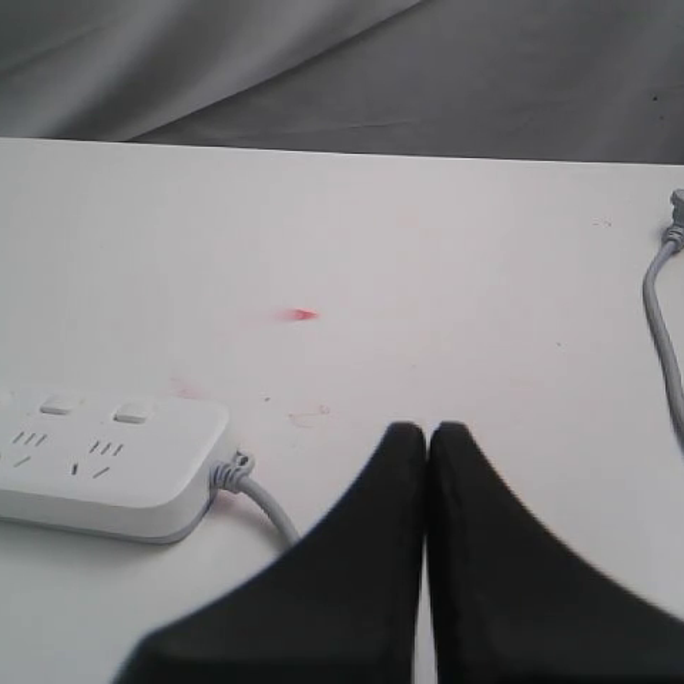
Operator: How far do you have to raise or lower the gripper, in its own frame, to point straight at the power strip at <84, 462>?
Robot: 10.4 centimetres down.
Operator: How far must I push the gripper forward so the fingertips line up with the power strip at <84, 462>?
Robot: 18.1 centimetres.
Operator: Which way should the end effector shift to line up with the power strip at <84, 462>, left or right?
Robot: Left.
